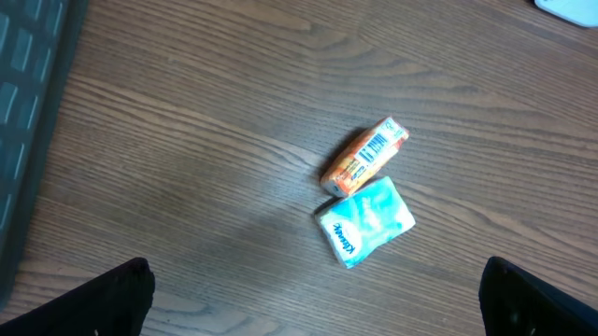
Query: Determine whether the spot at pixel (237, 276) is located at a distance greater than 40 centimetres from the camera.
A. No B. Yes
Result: A
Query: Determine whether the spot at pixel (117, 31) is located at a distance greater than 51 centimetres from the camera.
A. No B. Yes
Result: A
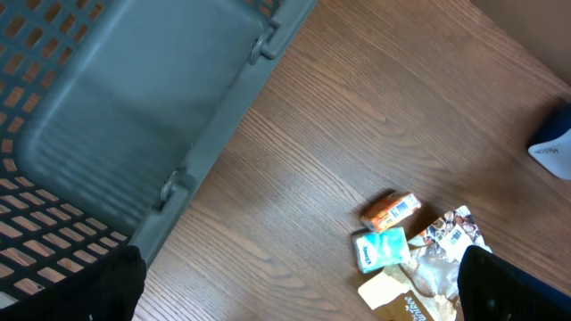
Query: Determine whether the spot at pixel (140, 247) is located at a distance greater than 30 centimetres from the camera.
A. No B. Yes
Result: A
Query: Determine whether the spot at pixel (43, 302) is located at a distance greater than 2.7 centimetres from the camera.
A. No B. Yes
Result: B
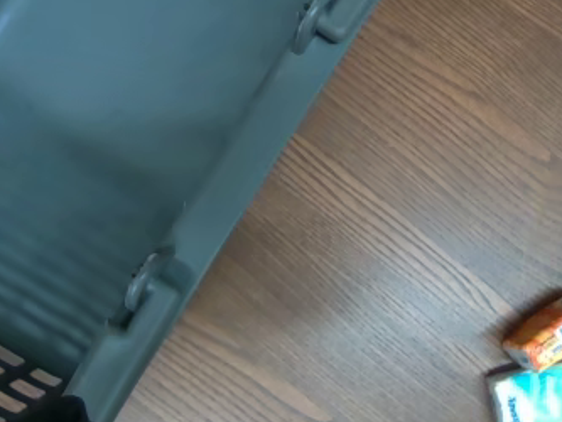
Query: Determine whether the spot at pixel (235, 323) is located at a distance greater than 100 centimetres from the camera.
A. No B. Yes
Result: A
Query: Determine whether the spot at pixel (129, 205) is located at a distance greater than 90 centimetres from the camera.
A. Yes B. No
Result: B
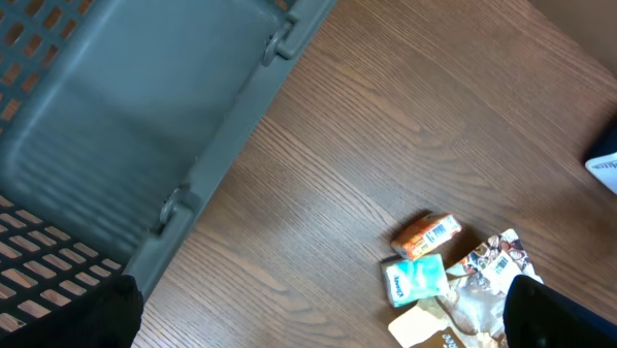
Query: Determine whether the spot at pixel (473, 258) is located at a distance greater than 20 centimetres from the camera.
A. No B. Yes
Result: B
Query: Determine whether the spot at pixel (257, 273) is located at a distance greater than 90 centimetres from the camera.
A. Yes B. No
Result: B
